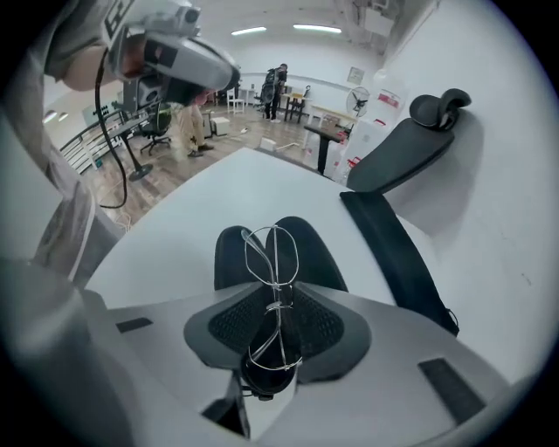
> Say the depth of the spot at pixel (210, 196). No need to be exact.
22 centimeters
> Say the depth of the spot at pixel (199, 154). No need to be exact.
187 centimeters
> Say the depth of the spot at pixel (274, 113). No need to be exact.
344 centimeters
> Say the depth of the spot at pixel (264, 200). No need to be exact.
23 centimeters
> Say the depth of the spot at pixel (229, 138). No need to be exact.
239 centimeters
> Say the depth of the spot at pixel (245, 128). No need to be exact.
272 centimeters
